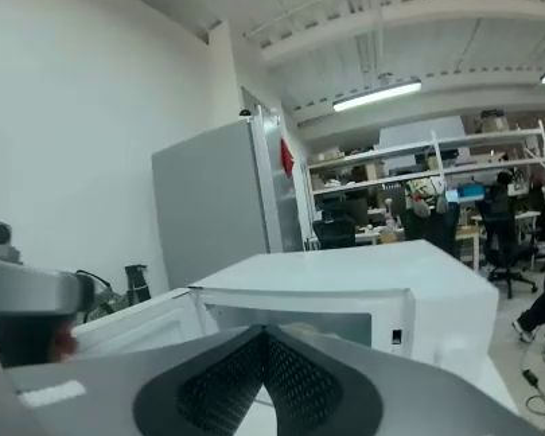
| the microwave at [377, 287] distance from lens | 0.7 ft |
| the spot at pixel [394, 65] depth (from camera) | 7.0 ft |
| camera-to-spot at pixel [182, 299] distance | 1.0 ft |
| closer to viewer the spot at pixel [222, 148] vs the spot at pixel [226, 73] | The spot at pixel [222, 148] |
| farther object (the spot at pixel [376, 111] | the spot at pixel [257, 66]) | The spot at pixel [376, 111] |
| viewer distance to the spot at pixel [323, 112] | 10.2 ft |
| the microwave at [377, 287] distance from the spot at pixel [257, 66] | 7.2 ft |
